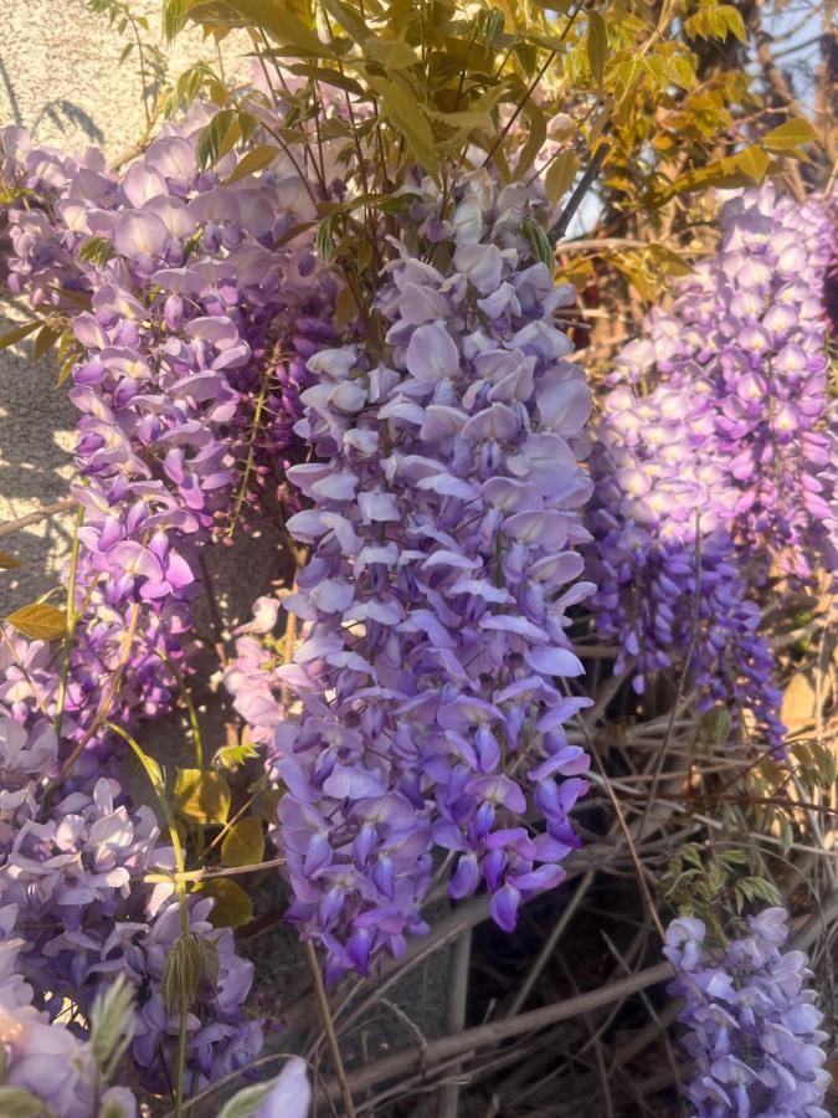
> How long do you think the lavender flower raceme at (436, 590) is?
266 mm
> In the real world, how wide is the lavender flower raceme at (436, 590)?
93 mm
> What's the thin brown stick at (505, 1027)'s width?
7 mm
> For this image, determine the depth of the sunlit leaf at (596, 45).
508 mm
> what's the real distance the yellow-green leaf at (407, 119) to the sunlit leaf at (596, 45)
110 mm
